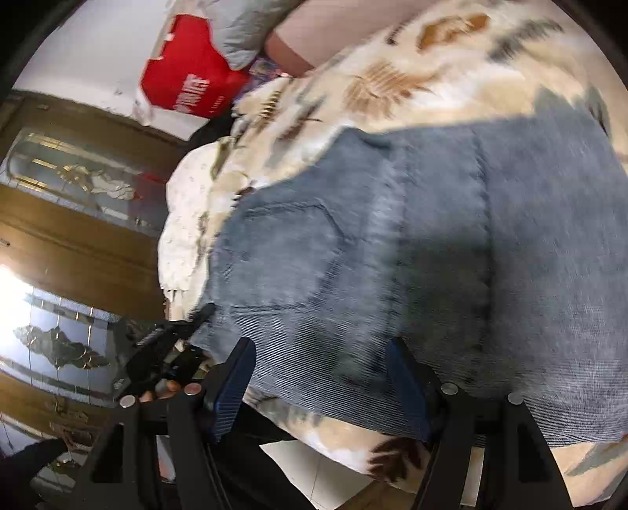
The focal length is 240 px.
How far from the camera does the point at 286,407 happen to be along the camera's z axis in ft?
0.683

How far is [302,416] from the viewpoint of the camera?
0.626 ft

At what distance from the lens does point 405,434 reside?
0.107 meters

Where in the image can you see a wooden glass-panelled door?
(79, 235)

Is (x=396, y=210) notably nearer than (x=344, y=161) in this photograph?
Yes

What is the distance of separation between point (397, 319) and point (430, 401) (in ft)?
0.227

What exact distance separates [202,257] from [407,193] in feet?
1.451

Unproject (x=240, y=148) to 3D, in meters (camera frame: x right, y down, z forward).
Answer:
(-0.168, -0.278, 0.452)

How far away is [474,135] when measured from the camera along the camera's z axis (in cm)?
11.3

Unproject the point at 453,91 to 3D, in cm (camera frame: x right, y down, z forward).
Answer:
(12.5, -17.0, 14.6)

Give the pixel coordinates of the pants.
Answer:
[392,243]

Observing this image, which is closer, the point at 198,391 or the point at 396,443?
the point at 198,391

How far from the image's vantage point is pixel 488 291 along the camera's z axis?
98 millimetres

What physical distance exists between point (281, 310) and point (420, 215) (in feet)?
0.431

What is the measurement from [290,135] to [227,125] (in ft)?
1.647

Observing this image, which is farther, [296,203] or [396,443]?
[296,203]

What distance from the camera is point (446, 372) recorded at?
102mm

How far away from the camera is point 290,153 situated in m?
0.321

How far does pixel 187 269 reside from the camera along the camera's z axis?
1.660 ft
